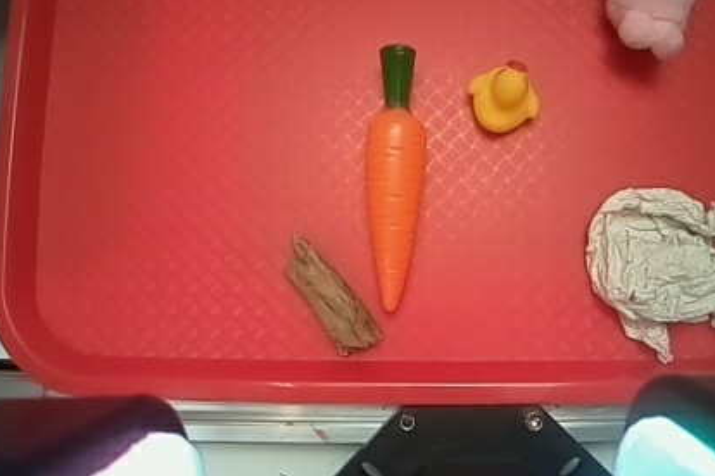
(1) If a printer prints this photo starting from its top edge, which of the brown wood chunk or the carrot gets printed first? Answer in JSON.
Solution: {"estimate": "the carrot"}
(2) Moving the duck which way, left or right, would make it more off-centre in the picture? Answer in JSON.
Solution: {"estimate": "right"}
(3) Wiping the photo from its right edge toward its left edge, which gets reached sooner, the brown wood chunk or the duck? Answer in JSON.
Solution: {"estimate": "the duck"}
